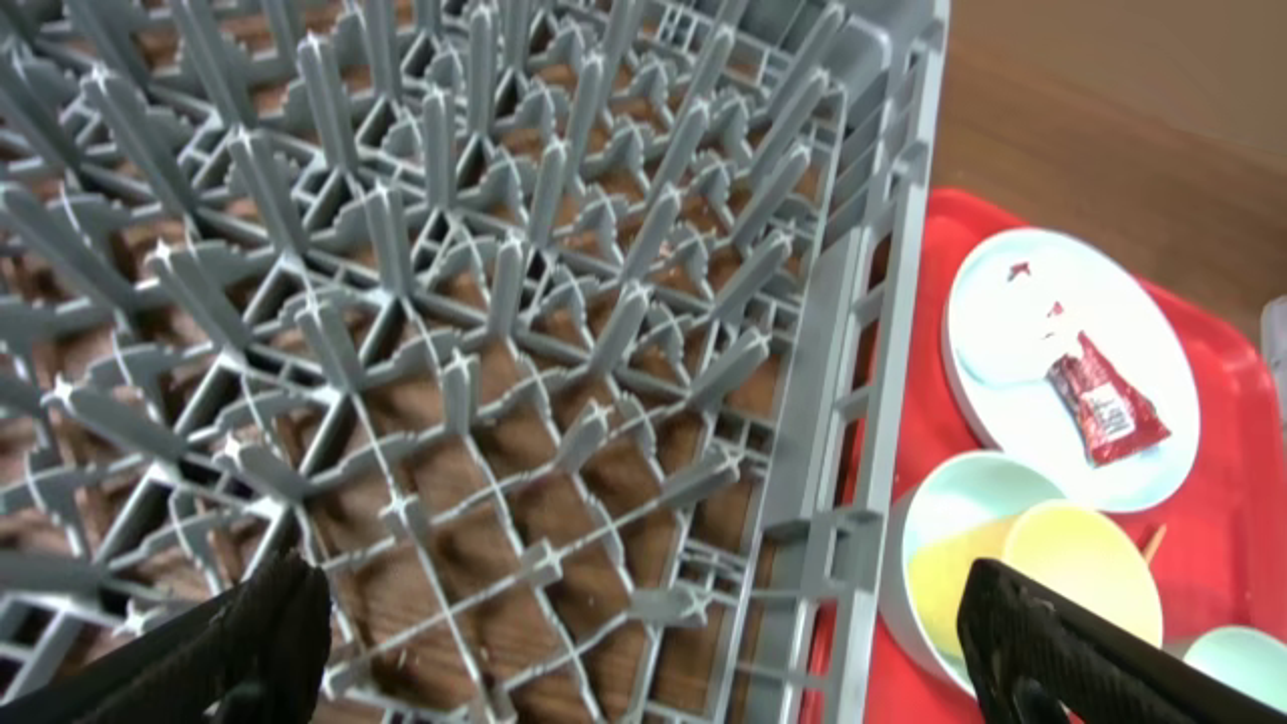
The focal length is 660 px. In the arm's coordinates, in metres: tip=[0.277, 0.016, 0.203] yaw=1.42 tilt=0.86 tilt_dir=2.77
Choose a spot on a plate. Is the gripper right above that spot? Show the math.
Plate: at (1016, 413)
Going straight down, the gripper lands at: (522, 613)
Gap right in the image ≈ 0.287 m
Gap up in the image ≈ 0.114 m
Image right, in the arm's axes = (cos(yaw), sin(yaw)) = (cos(1.42), sin(1.42)) = (0.150, 0.989)
Image up, in the arm's axes = (-sin(yaw), cos(yaw)) = (-0.989, 0.150)
Move = gap right · image right + gap up · image up = 0.287 · (0.150, 0.989) + 0.114 · (-0.989, 0.150) = (-0.070, 0.301) m
Goal = tip + move = (0.277, 0.016) + (-0.070, 0.301) = (0.207, 0.317) m
Distance to move = √((-0.070)² + 0.301²) = 0.309 m
Lined up (within 0.02 m)? 0.309 ≥ 0.02, so no
